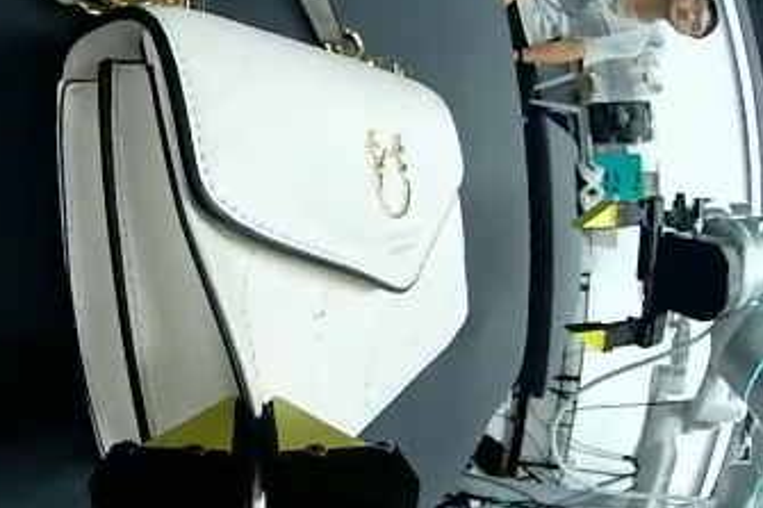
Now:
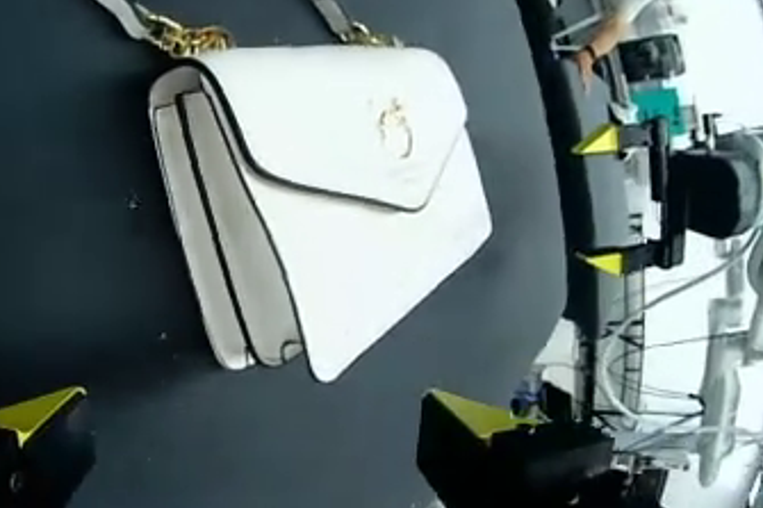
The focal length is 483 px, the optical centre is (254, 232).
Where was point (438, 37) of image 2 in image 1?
[438, 77]
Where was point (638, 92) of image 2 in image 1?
[603, 153]
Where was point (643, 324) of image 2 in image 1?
[578, 381]
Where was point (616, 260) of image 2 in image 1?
[600, 337]
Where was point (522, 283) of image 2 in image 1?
[488, 343]
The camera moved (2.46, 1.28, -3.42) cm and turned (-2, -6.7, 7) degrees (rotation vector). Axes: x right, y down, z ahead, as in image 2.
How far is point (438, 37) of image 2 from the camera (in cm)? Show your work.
In image 1: (438, 77)
Lens distortion: too large to triangulate
Estimated depth ~ 40.2 cm
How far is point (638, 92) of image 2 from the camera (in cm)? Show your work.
In image 1: (603, 153)
Lens distortion: too large to triangulate
Estimated depth ~ 332.5 cm
